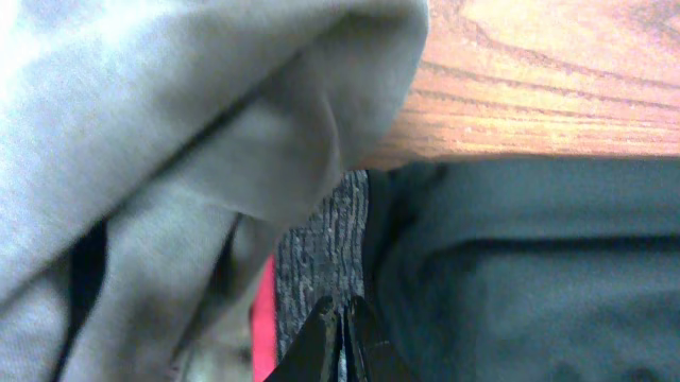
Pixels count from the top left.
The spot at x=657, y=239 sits 155 millimeters from the camera.
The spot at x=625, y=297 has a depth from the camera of 146 millimeters.
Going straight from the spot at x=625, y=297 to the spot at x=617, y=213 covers 37 millimeters.
